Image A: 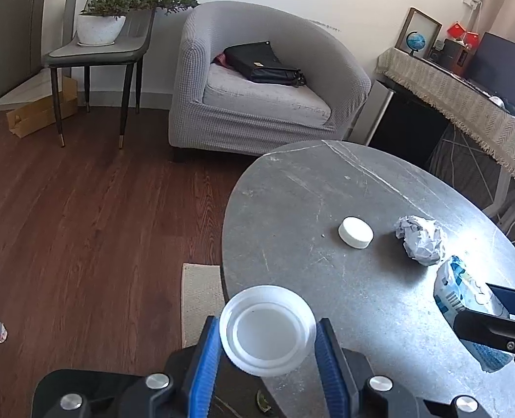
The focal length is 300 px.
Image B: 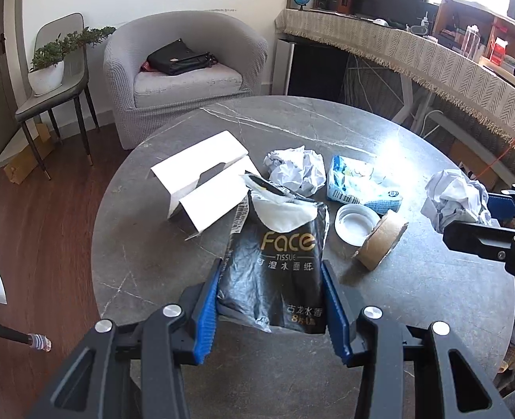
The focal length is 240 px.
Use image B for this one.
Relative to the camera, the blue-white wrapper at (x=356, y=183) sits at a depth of 22 cm.
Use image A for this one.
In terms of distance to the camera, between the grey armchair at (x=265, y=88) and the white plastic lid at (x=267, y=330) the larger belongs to the grey armchair.
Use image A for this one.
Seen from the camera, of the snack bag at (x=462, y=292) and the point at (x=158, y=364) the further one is the point at (x=158, y=364).
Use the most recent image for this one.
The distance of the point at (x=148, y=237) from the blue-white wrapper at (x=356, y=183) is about 19 cm.
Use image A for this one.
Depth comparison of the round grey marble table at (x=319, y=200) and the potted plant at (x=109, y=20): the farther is the potted plant.
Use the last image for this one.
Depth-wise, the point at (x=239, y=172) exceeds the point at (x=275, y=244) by 7 cm.
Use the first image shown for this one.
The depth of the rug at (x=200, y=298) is 76 cm.
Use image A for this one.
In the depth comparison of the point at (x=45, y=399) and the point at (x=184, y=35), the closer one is the point at (x=45, y=399).
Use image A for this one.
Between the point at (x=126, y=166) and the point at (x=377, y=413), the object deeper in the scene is the point at (x=126, y=166).
